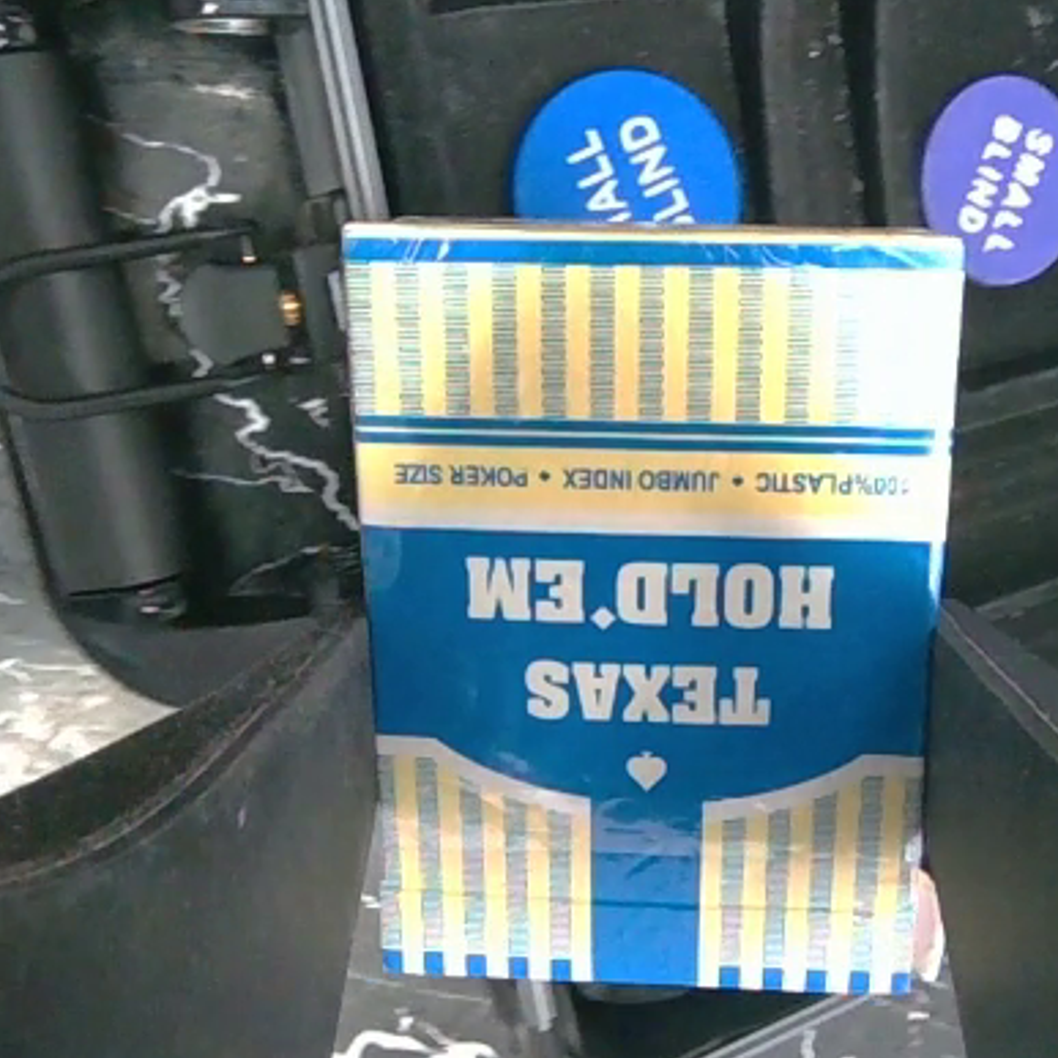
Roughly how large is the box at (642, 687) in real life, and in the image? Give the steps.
Real size: about 8.8 cm
Opposite edges: (635, 981), (655, 232)
Size in the image = sqrt((655 - 635)^2 + (981 - 232)^2) = 749 px
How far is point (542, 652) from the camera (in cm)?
13.2
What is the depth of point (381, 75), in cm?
18.4
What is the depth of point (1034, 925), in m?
0.096
